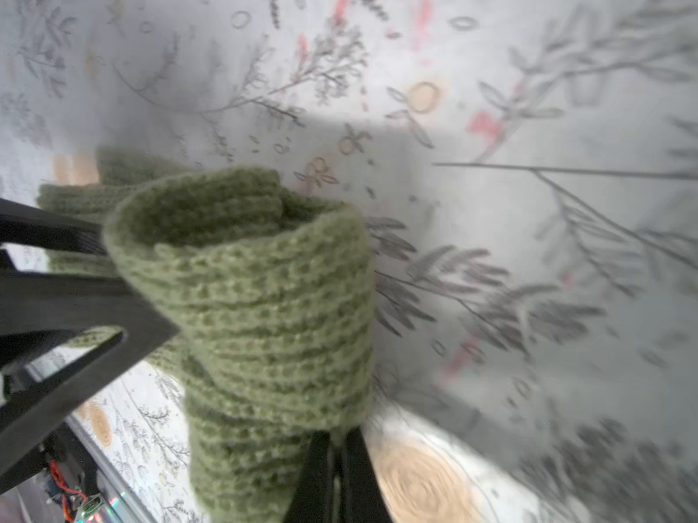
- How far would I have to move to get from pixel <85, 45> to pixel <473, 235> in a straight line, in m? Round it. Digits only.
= 0.24
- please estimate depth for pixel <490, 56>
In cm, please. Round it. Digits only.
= 8
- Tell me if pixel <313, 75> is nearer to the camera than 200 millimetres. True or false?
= true
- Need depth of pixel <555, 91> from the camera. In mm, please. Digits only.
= 75
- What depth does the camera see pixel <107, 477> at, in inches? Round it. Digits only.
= 10
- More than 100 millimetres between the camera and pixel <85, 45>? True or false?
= true
